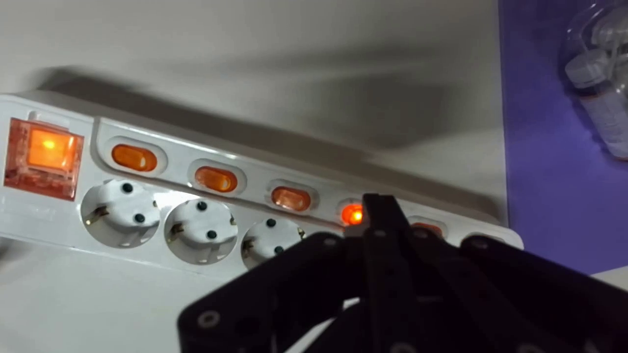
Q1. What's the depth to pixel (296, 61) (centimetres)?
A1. Around 21.6 cm.

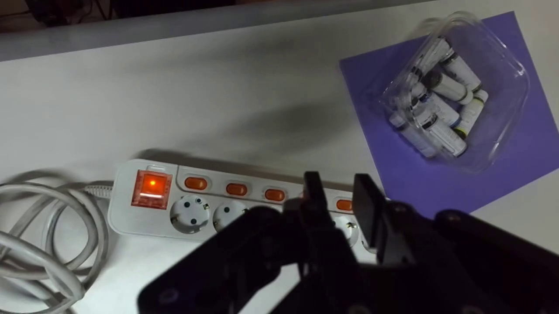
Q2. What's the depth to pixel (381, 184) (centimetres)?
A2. Around 42.3 cm.

